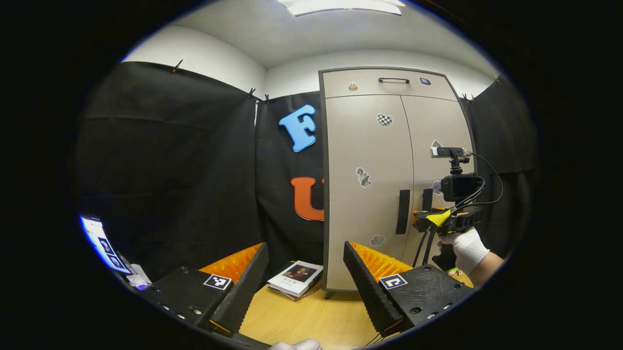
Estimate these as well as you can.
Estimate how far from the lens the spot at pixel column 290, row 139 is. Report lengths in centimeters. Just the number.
96.8
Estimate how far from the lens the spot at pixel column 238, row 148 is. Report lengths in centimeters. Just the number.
81.4
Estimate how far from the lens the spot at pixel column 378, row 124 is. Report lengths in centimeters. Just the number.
39.6
